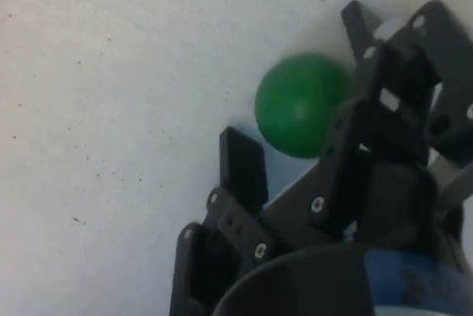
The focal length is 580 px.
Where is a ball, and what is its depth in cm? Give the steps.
Position in the image: (300, 106)
Endpoints: (275, 148), (321, 54)
Size in the image = sqrt((321 - 275)**2 + (148 - 54)**2) = 105 px
Physical size ~ 4.2 cm
Distance = focal length * physical size / size in the image = 580 * 4.2 / 105 = 23.2 cm
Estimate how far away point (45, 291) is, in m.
0.36
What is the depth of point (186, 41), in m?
0.25
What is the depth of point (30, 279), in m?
0.35
